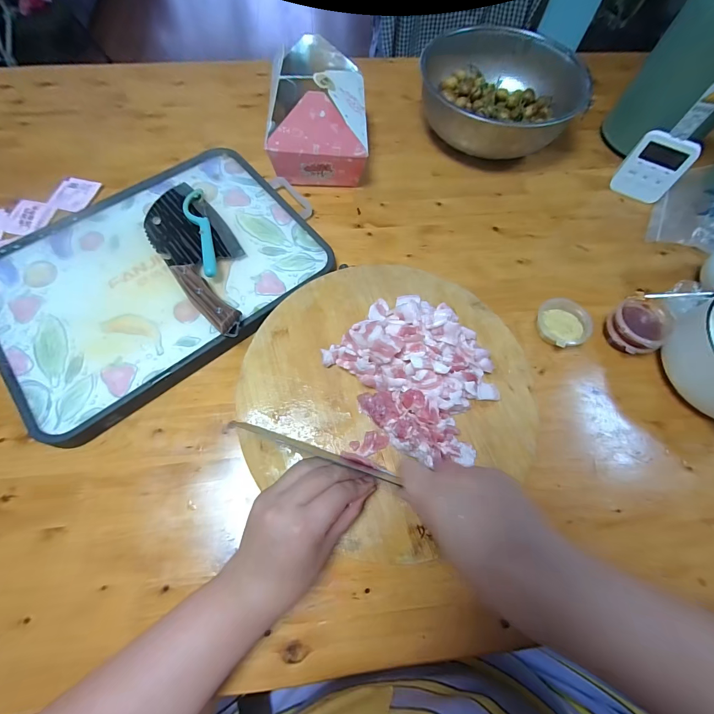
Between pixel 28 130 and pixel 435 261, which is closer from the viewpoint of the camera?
pixel 435 261

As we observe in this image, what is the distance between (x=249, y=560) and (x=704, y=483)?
18.39 inches

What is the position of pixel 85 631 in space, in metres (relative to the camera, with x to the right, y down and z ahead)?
(-0.240, 0.242, 0.296)

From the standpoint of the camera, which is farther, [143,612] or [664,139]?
[664,139]

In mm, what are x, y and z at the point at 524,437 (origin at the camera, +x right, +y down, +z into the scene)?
(177, 86, 361)

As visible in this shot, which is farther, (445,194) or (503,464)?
(445,194)

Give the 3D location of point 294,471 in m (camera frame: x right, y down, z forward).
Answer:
(-0.054, 0.099, 0.292)

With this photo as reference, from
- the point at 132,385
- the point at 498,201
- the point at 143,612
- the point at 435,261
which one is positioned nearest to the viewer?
the point at 143,612

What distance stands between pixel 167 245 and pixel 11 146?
37.1 cm

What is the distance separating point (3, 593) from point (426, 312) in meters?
0.483

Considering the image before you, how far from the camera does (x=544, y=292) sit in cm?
45.6

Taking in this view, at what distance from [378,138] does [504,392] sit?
0.463 m

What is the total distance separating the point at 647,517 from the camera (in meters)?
0.353

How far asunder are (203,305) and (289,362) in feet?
0.391

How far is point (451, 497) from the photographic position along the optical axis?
259 millimetres

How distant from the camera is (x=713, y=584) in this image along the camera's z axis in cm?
33.6

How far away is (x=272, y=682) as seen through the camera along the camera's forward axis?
0.954 feet

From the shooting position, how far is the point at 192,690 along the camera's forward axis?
24.6 centimetres

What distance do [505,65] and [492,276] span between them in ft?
1.468

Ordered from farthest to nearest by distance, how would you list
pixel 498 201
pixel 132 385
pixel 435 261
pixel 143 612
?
pixel 498 201
pixel 435 261
pixel 132 385
pixel 143 612

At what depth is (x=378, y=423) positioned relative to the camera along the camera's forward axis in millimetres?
351

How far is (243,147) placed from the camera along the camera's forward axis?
0.547 metres

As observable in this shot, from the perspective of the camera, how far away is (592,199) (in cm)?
52.2
